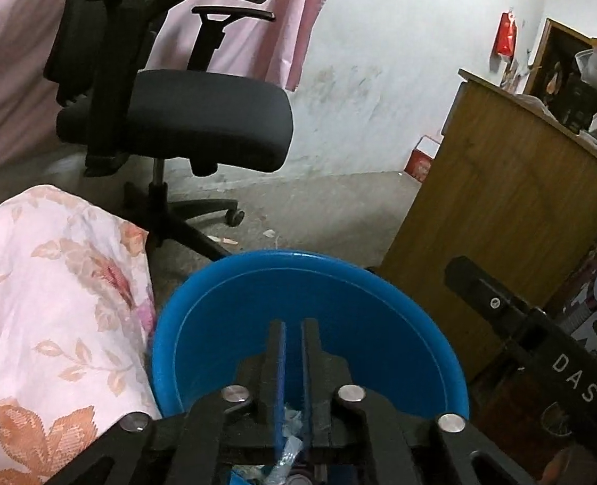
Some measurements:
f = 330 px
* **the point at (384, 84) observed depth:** 60in
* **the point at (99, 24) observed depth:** 15in
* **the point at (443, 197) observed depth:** 27in
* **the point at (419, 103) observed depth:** 71in
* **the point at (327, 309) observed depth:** 14in
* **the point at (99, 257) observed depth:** 8in
